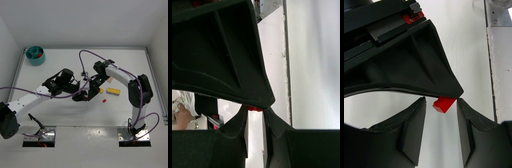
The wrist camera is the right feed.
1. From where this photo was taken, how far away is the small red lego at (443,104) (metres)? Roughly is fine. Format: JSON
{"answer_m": 0.14}
